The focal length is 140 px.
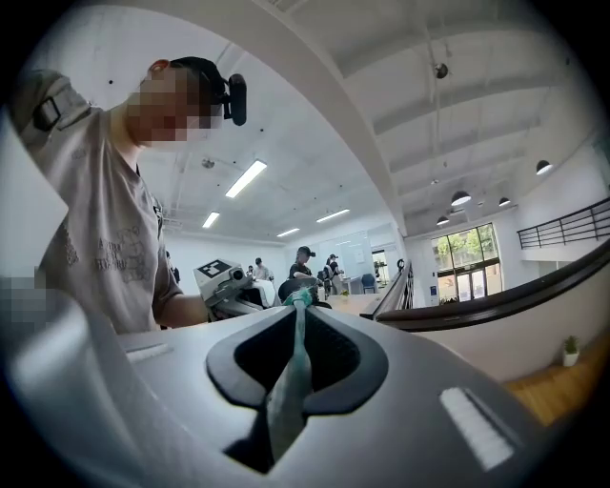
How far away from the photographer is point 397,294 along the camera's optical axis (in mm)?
758

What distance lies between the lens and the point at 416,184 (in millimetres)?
4152

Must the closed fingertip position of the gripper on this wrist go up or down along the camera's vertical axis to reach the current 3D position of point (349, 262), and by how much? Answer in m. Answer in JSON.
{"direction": "down", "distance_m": 0.832}

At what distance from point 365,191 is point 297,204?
2.55 m

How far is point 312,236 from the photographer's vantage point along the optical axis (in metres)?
6.51

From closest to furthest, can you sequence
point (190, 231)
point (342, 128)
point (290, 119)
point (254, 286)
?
point (254, 286) < point (342, 128) < point (290, 119) < point (190, 231)

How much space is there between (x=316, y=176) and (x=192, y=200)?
4028mm

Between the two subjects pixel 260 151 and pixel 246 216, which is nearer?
pixel 260 151

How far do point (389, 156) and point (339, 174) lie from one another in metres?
1.45

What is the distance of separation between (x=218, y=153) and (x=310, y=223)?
4.76 meters

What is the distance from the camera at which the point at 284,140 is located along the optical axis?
261.4 cm

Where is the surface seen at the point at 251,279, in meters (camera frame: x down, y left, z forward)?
(0.081, 0.104, 0.273)

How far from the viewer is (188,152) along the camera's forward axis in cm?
221.3

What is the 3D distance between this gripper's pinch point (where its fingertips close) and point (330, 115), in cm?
113.2

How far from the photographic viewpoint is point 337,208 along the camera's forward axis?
19.410 ft

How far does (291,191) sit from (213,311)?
4.65 meters

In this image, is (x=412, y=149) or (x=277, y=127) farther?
(x=412, y=149)

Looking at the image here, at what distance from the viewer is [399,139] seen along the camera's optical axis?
2.58 meters

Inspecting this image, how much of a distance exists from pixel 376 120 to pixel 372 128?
19.3 centimetres

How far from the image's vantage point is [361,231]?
5145mm

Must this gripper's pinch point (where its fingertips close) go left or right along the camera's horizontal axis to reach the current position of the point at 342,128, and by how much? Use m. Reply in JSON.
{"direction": "right", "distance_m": 0.297}

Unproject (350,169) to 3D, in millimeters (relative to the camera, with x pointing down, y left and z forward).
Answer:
(-1948, -1306, 3685)

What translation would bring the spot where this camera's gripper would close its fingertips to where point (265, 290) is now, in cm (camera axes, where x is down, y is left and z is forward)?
(3.6, 5.9, 13.3)

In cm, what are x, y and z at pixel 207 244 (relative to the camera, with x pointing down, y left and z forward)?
(21.3, 374.7, 502.4)

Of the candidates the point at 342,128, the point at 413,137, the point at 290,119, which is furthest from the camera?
the point at 413,137

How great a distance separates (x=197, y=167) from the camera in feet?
9.02
